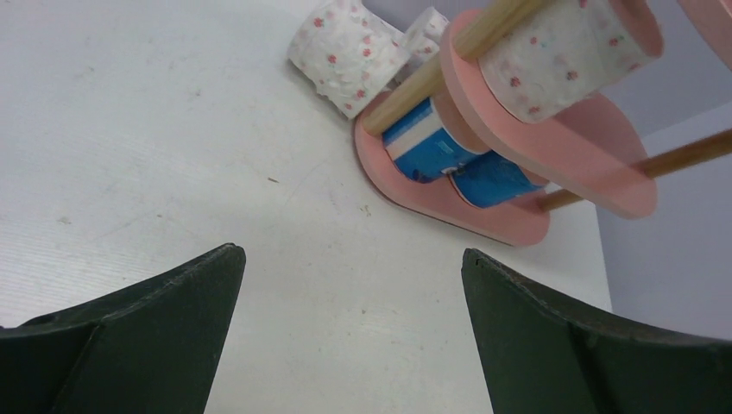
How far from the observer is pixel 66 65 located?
1.144 ft

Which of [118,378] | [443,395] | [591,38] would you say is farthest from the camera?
[443,395]

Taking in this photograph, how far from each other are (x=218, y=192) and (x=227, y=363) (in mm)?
169

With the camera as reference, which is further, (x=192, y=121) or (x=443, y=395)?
(x=443, y=395)

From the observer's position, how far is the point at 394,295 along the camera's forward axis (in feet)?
1.535

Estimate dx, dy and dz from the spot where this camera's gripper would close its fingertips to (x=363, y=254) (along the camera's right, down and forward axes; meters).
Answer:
(0.005, 0.035, 0.314)

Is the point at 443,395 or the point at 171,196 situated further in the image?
the point at 443,395

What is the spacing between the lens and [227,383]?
341mm

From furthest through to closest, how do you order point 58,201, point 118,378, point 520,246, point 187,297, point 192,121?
point 520,246
point 192,121
point 58,201
point 187,297
point 118,378

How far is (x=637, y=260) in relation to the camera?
75.0cm

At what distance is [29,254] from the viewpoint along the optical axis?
295 millimetres

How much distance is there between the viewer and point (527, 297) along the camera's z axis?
0.302 feet

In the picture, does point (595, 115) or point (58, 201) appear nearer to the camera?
point (58, 201)

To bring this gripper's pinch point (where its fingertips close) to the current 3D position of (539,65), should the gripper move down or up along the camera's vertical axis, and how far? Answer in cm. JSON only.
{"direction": "up", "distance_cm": 14.4}

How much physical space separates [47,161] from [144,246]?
107mm

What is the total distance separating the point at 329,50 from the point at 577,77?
25.8cm

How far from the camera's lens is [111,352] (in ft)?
0.239

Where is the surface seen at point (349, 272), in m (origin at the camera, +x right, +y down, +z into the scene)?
(-0.017, 0.072, 0.444)

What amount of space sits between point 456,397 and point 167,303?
465 mm

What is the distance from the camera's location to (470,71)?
356 mm

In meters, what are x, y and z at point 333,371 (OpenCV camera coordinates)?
(-0.032, 0.171, 0.398)

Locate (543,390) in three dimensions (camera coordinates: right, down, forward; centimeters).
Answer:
(4.0, 3.9, 8.2)

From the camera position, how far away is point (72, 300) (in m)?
0.300

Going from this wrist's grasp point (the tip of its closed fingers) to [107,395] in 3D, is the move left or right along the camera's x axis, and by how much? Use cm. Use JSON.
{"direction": "left", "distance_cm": 4.5}

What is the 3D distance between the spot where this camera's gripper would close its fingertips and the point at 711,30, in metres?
0.271

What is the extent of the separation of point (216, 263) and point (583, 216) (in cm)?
83.1

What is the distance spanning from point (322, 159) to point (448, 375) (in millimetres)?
319
